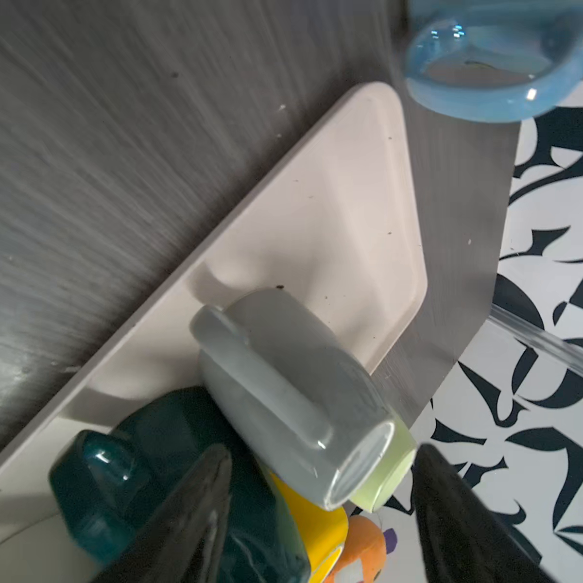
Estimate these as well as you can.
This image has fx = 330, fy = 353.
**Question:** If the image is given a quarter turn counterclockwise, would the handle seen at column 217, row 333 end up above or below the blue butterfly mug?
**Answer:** below

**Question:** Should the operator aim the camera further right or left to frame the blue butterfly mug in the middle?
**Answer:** right

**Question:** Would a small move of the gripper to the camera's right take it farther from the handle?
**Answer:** yes

